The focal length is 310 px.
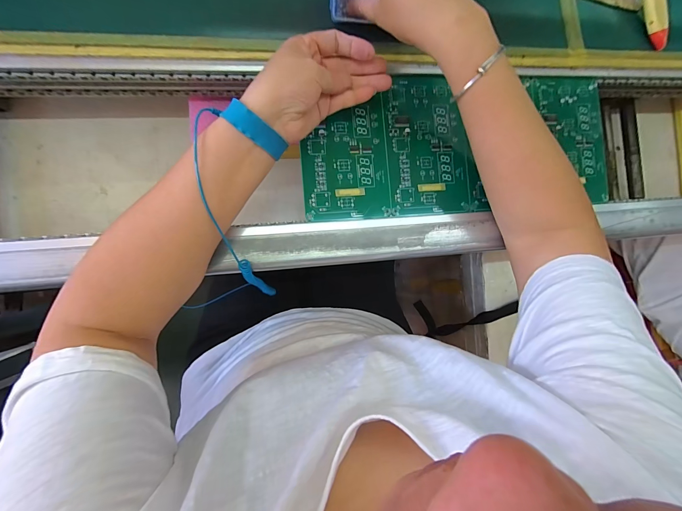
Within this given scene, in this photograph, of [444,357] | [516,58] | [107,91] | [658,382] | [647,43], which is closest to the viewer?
[658,382]

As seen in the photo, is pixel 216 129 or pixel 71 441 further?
pixel 216 129

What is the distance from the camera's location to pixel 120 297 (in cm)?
25.1

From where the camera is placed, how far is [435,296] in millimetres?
827

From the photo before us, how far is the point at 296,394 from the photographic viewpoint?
278 mm

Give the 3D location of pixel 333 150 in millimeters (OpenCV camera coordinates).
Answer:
(-9, -123, 365)

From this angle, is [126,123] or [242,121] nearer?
[242,121]

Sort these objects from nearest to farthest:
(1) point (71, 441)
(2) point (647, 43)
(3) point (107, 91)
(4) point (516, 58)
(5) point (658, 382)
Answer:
(1) point (71, 441) → (5) point (658, 382) → (3) point (107, 91) → (4) point (516, 58) → (2) point (647, 43)

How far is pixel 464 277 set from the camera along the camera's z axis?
2.215 feet

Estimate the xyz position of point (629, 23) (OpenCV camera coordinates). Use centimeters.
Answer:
(41.3, -33.3, 44.8)

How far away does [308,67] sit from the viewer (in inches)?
10.65

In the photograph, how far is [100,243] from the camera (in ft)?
0.839

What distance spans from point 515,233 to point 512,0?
35.9 cm

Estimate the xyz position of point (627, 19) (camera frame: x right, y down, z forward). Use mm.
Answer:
(411, -340, 449)

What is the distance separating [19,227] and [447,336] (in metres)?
0.792

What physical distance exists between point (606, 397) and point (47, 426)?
1.169ft

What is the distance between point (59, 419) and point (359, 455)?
20.2 cm

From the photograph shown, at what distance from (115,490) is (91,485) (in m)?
0.012

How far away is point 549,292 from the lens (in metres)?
0.285

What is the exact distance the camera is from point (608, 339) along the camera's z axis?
0.235 metres

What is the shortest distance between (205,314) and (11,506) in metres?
0.385

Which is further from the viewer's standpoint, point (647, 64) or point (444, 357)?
point (647, 64)

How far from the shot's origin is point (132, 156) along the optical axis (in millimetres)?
428
